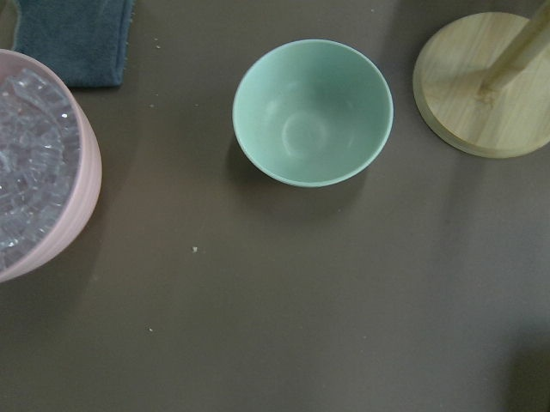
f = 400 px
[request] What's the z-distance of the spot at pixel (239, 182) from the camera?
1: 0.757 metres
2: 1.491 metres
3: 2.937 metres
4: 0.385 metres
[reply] 4
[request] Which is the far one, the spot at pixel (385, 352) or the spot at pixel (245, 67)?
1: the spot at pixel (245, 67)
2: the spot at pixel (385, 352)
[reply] 1
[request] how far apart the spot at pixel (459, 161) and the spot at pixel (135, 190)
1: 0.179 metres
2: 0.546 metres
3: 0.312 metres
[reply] 3
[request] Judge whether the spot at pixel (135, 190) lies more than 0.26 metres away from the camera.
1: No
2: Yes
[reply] 2
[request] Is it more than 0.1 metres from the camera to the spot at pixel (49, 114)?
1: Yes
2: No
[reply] 1
